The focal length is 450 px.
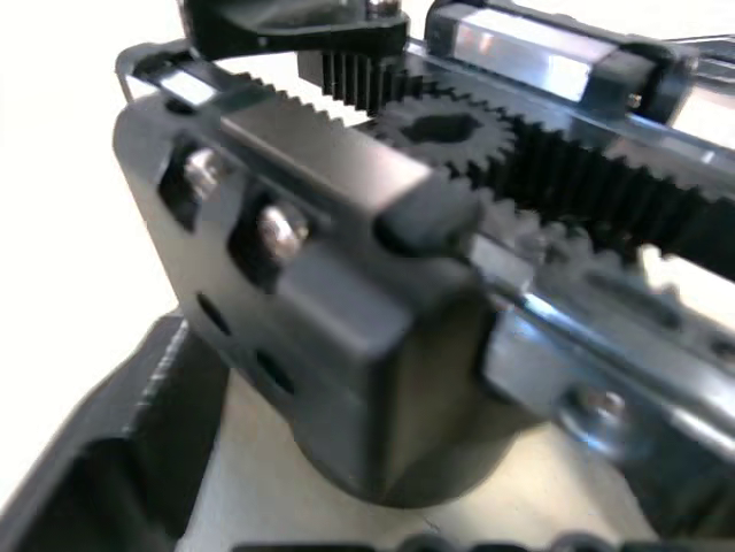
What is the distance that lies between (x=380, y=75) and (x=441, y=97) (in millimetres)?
12

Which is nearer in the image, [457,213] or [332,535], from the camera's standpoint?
[457,213]

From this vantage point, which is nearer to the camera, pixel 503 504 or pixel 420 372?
pixel 420 372

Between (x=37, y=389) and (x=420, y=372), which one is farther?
(x=37, y=389)

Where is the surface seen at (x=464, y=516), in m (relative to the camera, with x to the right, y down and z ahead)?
(0.017, 0.042, 0.079)

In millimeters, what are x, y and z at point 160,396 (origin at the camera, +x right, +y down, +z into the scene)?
(-33, 19, 72)

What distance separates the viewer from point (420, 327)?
41mm

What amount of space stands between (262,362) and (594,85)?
59 millimetres

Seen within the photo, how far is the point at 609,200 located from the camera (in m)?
0.060

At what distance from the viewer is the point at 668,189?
0.056 m

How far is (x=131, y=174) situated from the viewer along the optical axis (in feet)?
0.198

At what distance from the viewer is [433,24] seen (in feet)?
0.228

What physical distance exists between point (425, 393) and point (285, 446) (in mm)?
42

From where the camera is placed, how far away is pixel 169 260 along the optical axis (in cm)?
6.3

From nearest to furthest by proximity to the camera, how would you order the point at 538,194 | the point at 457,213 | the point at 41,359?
1. the point at 457,213
2. the point at 538,194
3. the point at 41,359

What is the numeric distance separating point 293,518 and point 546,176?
0.066 m

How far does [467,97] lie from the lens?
65 millimetres

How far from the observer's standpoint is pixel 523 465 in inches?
3.29

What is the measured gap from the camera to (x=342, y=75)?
74 mm

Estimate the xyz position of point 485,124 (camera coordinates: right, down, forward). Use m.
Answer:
(0.016, -0.020, 0.060)

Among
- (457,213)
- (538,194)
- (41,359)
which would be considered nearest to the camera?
(457,213)

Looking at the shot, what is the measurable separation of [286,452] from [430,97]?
0.208 ft

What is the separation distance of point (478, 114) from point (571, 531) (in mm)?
63
